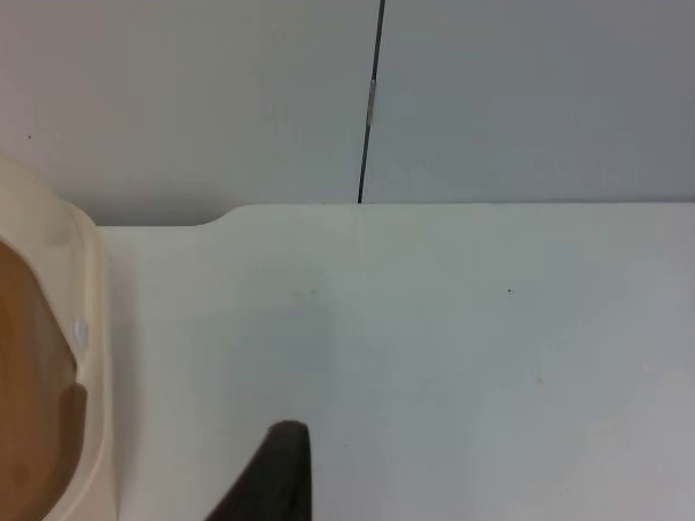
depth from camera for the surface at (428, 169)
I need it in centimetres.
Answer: I'd say 66.2 cm.
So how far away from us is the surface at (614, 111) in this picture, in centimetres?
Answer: Estimated at 62.4 cm.
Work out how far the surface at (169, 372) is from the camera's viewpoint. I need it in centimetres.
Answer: 54.9 cm, roughly.
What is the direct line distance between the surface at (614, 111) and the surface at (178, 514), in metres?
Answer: Estimated: 0.486 m.
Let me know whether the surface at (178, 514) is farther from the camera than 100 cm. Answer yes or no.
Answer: no
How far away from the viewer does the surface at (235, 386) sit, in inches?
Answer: Its depth is about 21.4 in.
